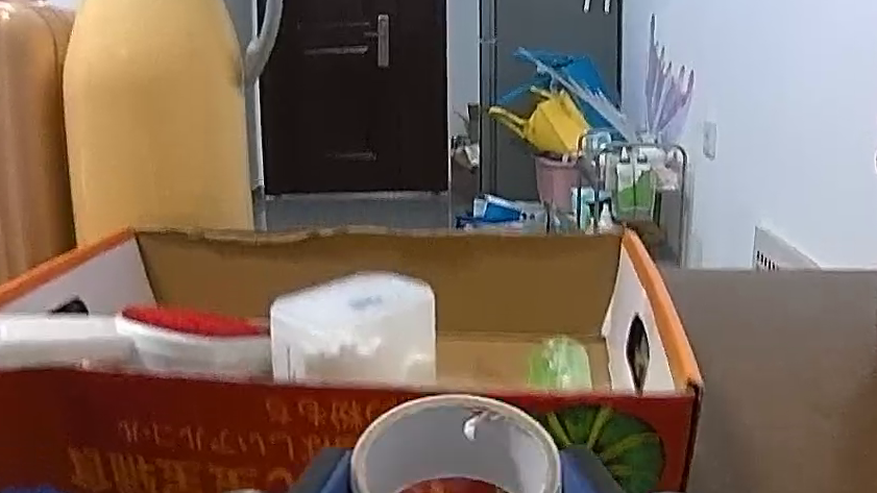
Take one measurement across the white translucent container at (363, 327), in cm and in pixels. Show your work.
True size ≈ 6.5 cm
Edges: (270, 328), (435, 328)
Size in the image = 435 − 270 = 165 px
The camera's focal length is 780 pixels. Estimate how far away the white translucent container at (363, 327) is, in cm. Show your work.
Depth = focal length × true size ÷ size in the image = 780 × 6.5 ÷ 165 = 30.7 cm
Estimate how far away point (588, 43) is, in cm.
294.4
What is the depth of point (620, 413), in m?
0.249
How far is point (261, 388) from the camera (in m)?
0.258
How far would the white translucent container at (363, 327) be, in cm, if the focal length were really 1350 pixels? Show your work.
Depth = focal length × true size ÷ size in the image = 1350 × 6.5 ÷ 165 = 53.2 cm
